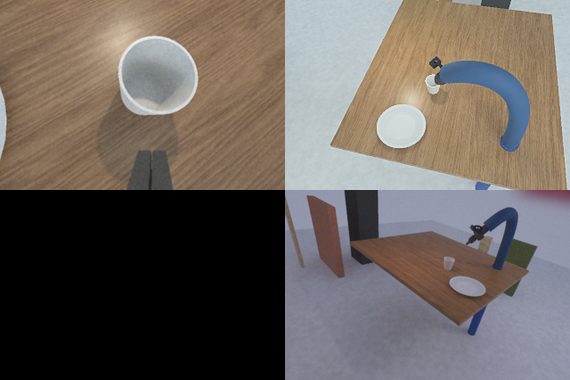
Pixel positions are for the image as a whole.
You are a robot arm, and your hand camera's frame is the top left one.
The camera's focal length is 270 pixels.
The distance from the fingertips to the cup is 25.2 centimetres.
